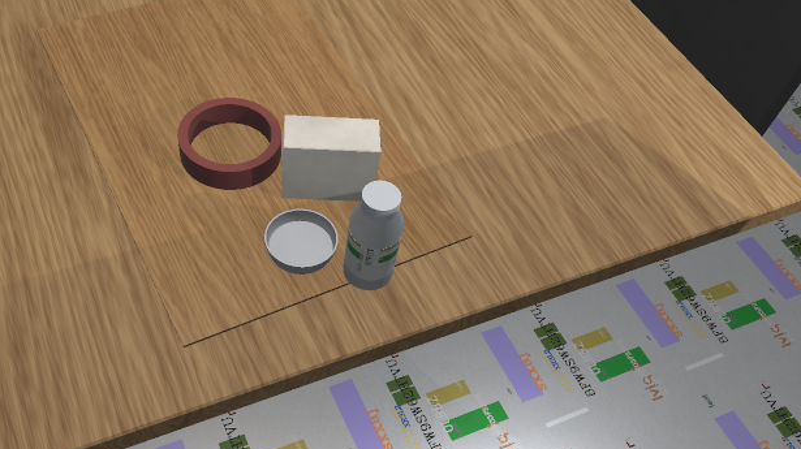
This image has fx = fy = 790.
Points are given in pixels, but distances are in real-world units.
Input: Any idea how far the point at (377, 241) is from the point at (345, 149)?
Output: 10.0 cm
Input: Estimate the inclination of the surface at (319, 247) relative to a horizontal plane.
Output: 0 deg
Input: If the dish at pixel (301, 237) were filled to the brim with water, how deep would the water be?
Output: 1.2 cm
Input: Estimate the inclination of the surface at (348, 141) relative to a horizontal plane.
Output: 0 deg
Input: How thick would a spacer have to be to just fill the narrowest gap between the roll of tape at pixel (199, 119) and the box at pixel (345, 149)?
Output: 0.4 cm
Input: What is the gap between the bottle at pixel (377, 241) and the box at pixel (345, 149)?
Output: 5.4 cm
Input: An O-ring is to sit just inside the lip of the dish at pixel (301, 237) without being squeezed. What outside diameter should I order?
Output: 5.9 cm
